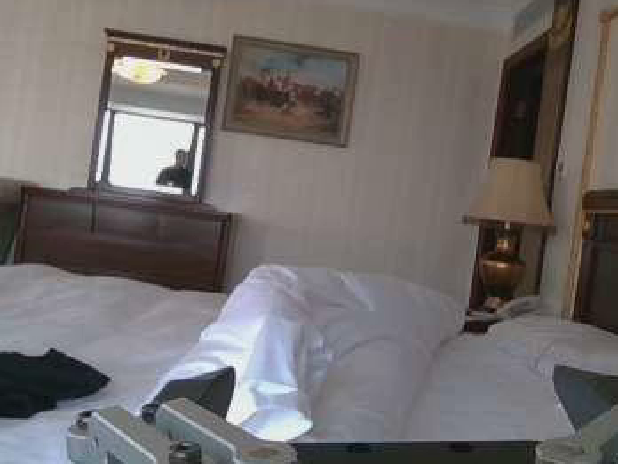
(1) Estimate how far from the lens point (229, 136) is.
Solution: 437 centimetres.
(2) What's the straight distance from point (185, 72) over to point (404, 244)?
Solution: 172 centimetres.
(3) Is point (185, 72) less than 300 centimetres out from the lens? (Y/N)
Solution: N.
